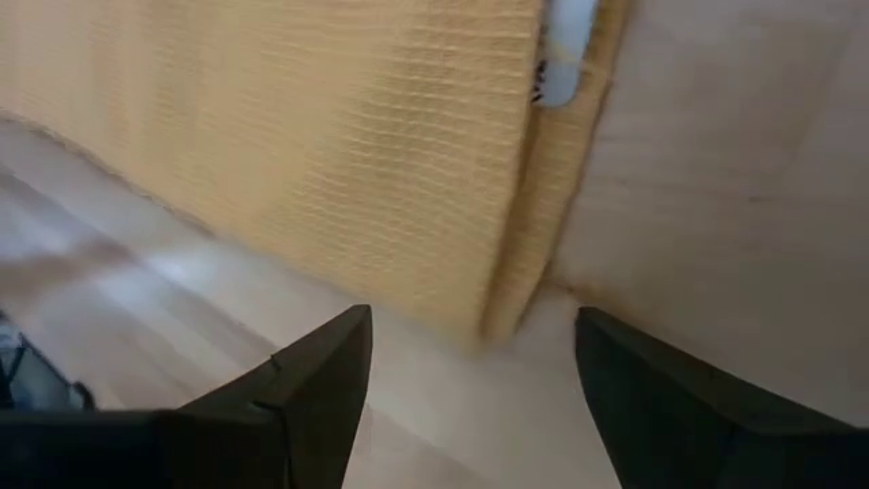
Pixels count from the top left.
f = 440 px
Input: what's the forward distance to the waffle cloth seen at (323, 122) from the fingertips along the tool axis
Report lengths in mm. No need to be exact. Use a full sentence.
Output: The along-axis distance from the fingertips to the waffle cloth works out to 40 mm.
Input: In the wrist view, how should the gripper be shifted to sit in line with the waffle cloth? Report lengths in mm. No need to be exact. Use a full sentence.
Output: You point straight at the waffle cloth after moving 44 mm left and 44 mm up.
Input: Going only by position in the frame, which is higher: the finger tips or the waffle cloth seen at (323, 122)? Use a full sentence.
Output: In the frame, the waffle cloth seen at (323, 122) appears higher than the finger tips.
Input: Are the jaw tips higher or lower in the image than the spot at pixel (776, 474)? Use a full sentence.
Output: In the image, the jaw tips appear higher than the spot at pixel (776, 474).
